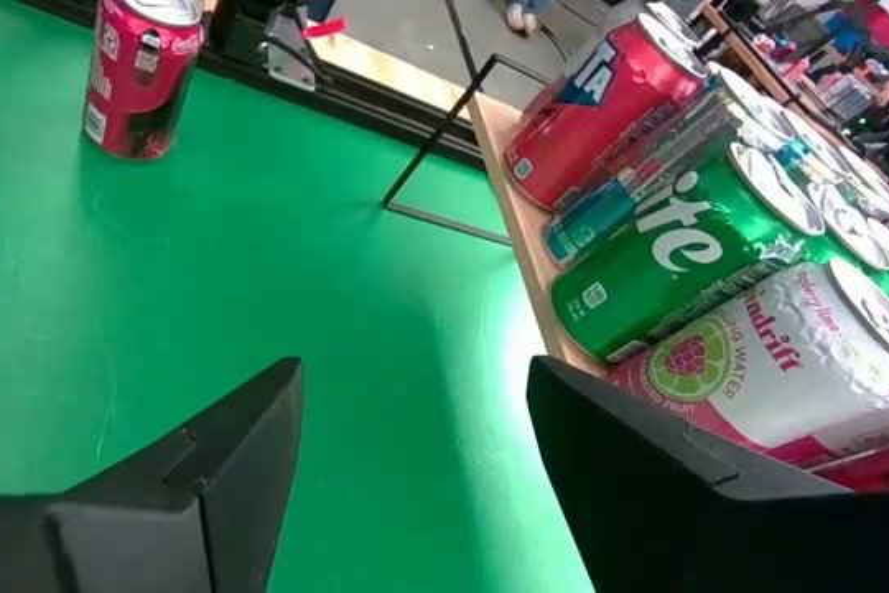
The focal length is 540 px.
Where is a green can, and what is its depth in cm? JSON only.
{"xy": [721, 224], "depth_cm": 23.3}
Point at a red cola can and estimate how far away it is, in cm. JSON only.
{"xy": [637, 79], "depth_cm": 30.6}
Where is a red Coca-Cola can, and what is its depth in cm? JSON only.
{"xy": [147, 30], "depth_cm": 32.6}
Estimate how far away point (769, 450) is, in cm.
23.7
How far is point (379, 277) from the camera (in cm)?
47.7
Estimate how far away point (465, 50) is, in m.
2.87
